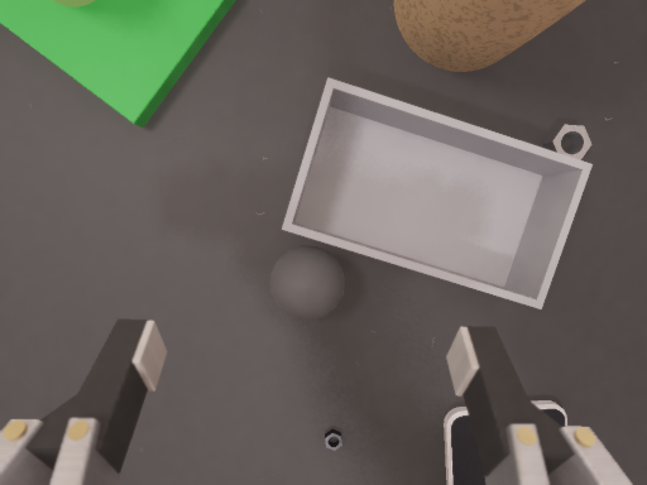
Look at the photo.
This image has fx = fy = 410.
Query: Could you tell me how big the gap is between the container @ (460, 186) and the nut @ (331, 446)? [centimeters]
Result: 11
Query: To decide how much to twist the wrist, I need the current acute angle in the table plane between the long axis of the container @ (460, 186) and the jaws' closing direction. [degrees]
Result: 16
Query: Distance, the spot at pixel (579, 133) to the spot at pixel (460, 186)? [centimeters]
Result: 7
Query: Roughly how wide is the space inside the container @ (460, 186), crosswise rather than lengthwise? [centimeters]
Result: 7
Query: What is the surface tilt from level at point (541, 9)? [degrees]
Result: 89
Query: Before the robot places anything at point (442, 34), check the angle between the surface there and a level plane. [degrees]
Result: 87
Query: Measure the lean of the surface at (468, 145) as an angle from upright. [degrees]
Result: 2
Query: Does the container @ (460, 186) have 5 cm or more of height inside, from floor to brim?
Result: nope
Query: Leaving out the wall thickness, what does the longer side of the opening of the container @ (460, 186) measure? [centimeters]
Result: 13
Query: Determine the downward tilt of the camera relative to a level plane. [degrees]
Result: 85
